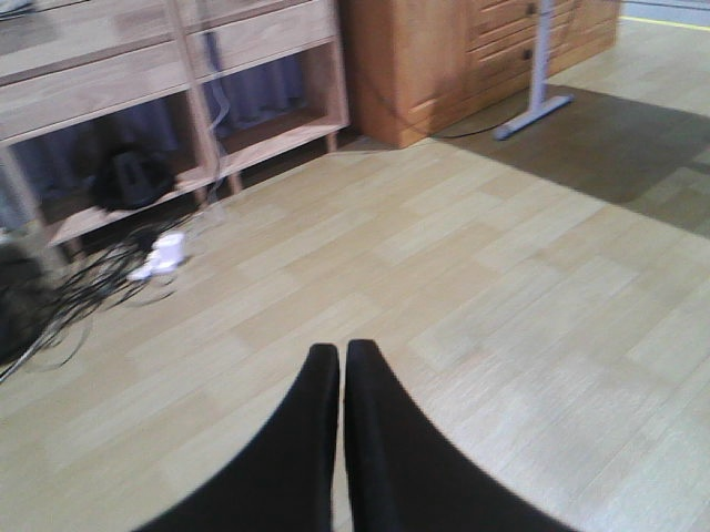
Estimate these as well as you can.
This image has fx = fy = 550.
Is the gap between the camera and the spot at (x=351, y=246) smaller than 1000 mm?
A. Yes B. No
B. No
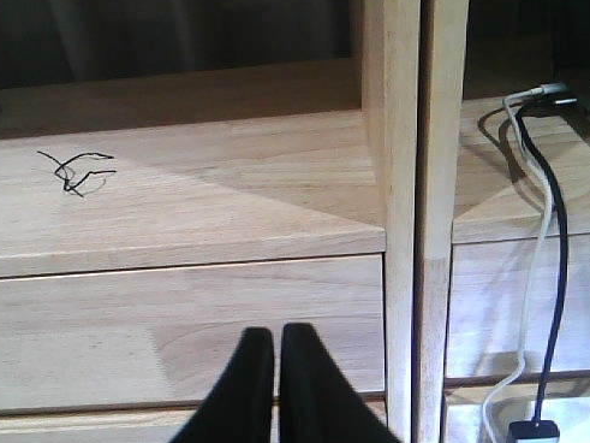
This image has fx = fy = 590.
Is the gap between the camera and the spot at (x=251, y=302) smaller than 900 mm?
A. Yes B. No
A. Yes
